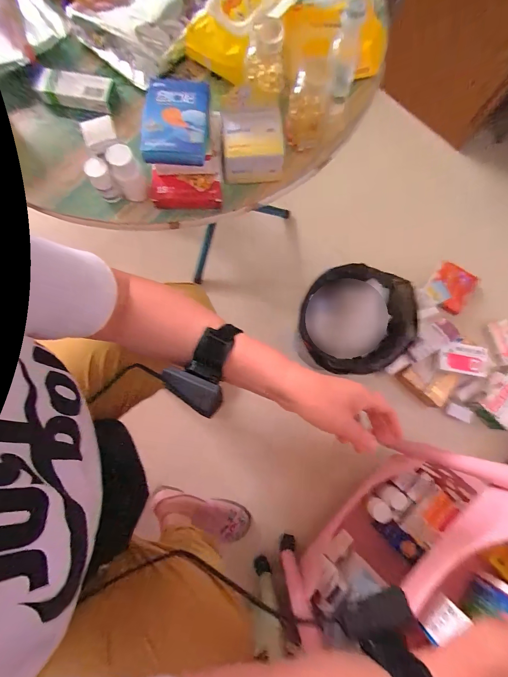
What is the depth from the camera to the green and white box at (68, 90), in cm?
40.2
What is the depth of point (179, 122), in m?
0.333
